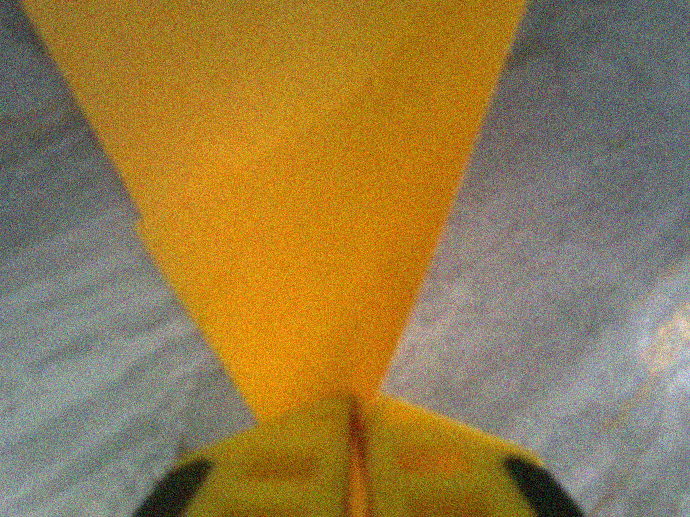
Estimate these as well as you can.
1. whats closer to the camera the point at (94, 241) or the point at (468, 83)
point at (94, 241)
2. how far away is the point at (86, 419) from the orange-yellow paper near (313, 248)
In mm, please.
61
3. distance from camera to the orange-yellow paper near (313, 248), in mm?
100
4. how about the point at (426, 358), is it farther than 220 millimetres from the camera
No.
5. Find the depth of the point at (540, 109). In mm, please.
123
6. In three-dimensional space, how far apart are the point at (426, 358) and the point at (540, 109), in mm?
79
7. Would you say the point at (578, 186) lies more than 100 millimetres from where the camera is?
Yes.
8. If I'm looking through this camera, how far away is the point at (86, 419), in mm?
89
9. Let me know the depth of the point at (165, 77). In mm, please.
87
